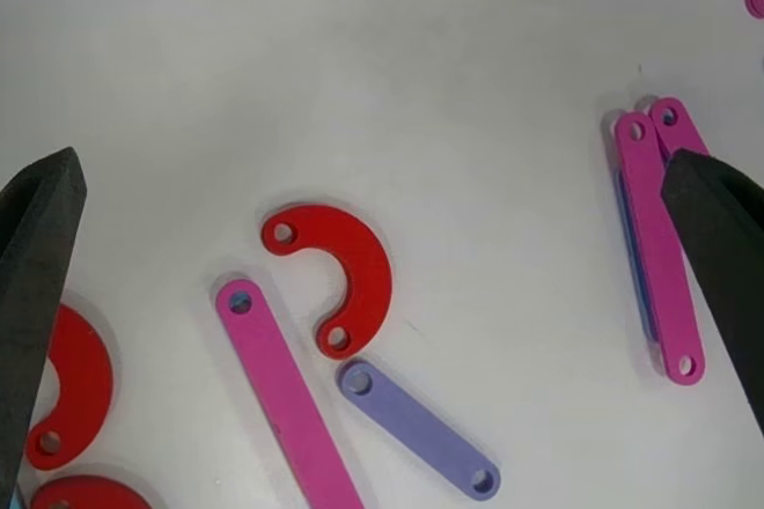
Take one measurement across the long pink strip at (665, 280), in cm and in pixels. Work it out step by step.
True size ≈ 13.1 cm
Edge pixels: (631, 112), (686, 384)
Size in the image = √((686 − 631)² + (384 − 112)²) = 278 px
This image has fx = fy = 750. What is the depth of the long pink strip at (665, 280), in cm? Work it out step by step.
Depth = focal length × true size / size in the image = 750 × 13.1 / 278 = 35.3 cm
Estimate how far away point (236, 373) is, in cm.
31.6
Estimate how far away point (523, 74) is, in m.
0.354
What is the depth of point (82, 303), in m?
0.306
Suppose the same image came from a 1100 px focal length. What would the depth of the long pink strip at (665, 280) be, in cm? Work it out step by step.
Depth = focal length × true size / size in the image = 1100 × 13.1 / 278 = 51.8 cm
